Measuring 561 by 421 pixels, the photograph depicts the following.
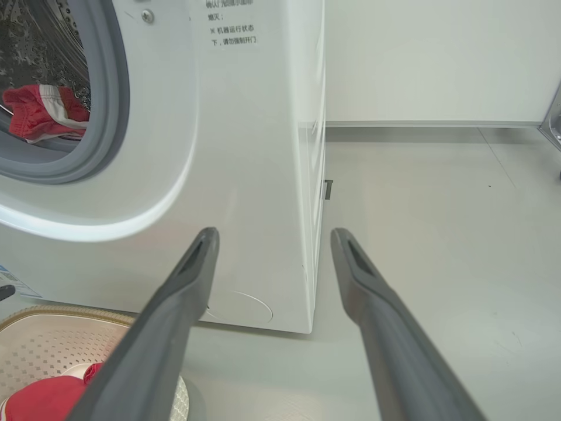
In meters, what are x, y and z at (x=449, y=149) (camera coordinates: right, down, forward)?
(0.456, -0.165, 0.795)

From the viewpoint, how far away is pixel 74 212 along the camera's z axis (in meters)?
0.33

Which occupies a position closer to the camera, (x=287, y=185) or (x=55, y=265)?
(x=287, y=185)

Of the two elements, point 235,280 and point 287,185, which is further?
point 235,280

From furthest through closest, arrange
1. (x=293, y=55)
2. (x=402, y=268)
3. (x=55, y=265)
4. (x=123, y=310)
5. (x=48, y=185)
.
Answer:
1. (x=402, y=268)
2. (x=123, y=310)
3. (x=55, y=265)
4. (x=48, y=185)
5. (x=293, y=55)

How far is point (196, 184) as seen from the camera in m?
0.25

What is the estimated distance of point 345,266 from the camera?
0.293 ft

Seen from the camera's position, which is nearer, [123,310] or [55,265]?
[55,265]

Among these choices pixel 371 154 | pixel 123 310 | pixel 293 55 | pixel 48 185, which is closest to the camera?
pixel 293 55

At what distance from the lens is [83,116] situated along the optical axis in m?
0.36

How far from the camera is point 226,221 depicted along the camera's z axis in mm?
275

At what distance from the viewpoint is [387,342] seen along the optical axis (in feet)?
0.21

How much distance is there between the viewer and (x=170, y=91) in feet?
0.69

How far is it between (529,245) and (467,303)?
0.20 meters

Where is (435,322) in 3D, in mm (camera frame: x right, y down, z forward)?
(237, 171, 450)

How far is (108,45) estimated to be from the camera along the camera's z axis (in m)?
0.19

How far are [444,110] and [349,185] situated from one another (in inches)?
12.70

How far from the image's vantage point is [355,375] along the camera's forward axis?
1.314ft

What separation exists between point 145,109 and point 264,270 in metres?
0.20

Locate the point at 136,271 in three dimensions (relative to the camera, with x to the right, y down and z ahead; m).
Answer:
(-0.187, 0.079, 0.363)

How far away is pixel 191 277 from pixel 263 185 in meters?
0.17

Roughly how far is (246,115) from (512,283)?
537 millimetres
